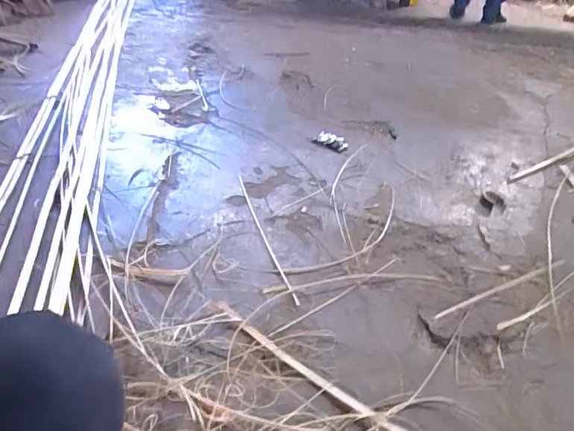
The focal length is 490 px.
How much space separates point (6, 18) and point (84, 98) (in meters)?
0.699

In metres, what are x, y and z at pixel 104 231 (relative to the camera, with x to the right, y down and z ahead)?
(-0.348, 0.031, 0.929)

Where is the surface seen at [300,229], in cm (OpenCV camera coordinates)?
(2.9, 2.9, 103.7)

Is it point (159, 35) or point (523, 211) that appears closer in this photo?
point (523, 211)

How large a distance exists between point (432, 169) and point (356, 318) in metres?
0.645

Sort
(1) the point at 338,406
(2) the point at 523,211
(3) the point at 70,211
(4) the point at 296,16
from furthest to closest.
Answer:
1. (4) the point at 296,16
2. (2) the point at 523,211
3. (3) the point at 70,211
4. (1) the point at 338,406

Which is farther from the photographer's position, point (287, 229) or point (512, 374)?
point (287, 229)

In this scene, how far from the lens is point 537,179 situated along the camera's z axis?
1.391 metres

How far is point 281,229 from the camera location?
1.021 m

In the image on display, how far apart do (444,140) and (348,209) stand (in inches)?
22.10

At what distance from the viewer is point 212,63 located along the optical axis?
176.6cm

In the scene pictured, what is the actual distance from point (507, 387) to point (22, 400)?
73.7 centimetres

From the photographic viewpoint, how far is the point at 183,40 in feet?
6.327

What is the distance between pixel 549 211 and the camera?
122.7 cm

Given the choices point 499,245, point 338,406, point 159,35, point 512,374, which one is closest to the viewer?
point 338,406

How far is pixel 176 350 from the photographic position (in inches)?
28.72

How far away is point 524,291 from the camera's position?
3.150 feet

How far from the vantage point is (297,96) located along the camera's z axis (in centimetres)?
162.2

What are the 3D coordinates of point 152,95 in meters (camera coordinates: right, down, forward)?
(-0.404, -0.362, 1.460)

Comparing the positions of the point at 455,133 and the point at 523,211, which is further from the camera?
the point at 455,133

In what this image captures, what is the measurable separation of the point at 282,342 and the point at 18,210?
585mm

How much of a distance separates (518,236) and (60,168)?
1030mm

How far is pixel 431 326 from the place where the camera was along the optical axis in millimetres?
854
